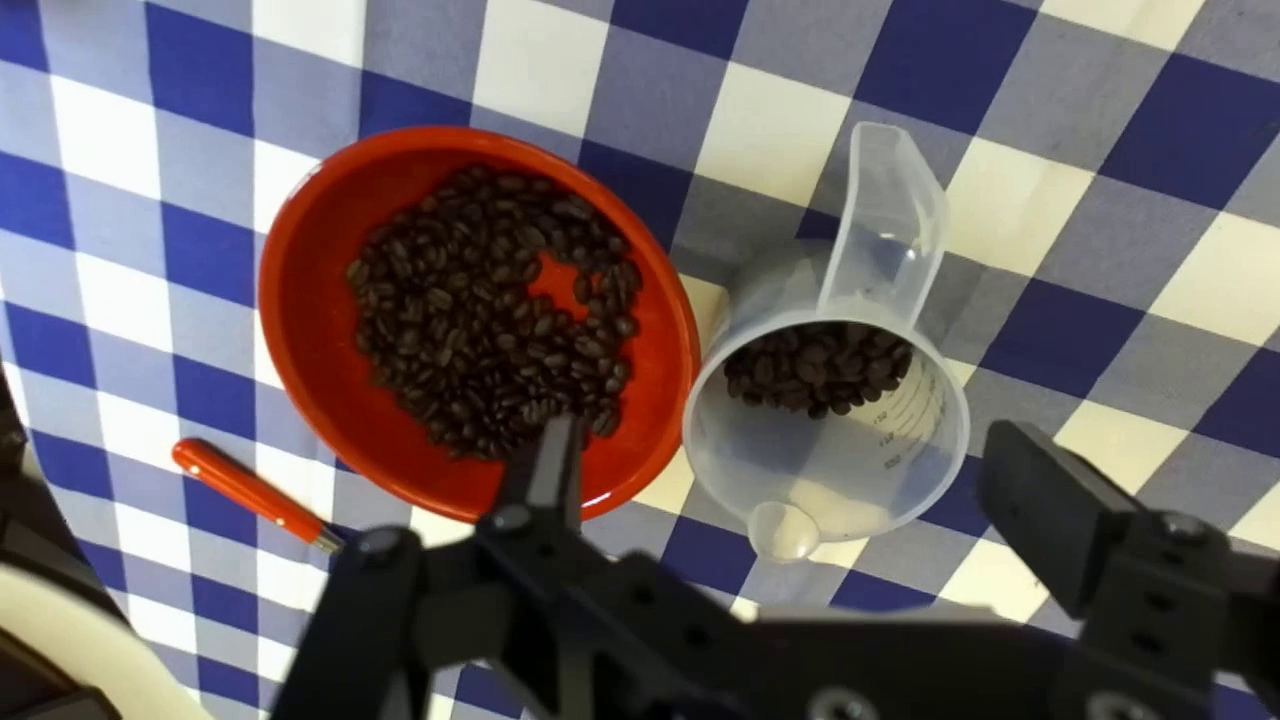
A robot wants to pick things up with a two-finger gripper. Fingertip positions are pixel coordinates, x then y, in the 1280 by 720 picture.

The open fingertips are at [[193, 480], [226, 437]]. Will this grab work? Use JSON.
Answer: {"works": true}

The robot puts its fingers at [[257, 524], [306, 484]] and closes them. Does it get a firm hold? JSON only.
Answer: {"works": true}

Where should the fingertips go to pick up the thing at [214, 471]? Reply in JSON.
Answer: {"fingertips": [[235, 507], [268, 461]]}

